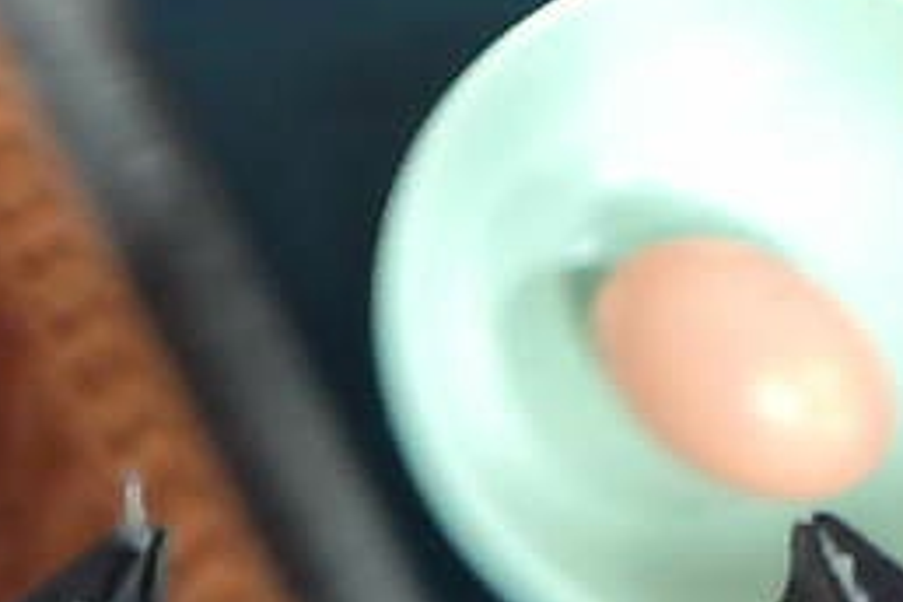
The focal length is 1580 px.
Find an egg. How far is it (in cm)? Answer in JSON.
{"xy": [740, 362], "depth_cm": 29.9}
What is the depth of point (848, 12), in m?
0.31
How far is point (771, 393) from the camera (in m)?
0.30
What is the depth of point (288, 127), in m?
0.34
